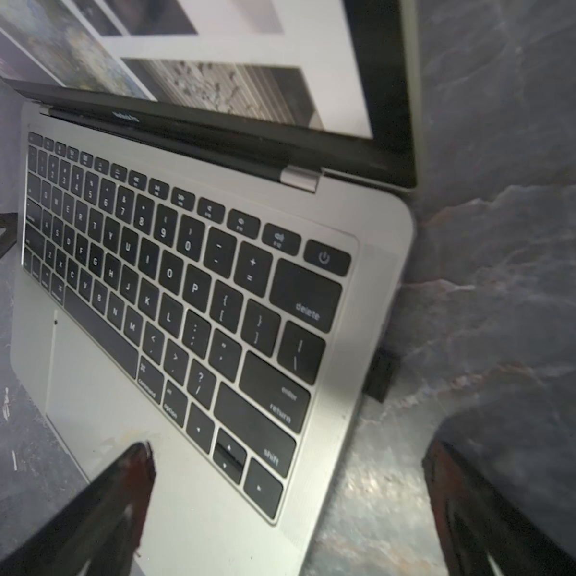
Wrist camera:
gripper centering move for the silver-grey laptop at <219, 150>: 3.0 cm left; 7.3 cm up.
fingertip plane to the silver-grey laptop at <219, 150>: 8.0 cm.
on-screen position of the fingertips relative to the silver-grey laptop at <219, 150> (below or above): Below.
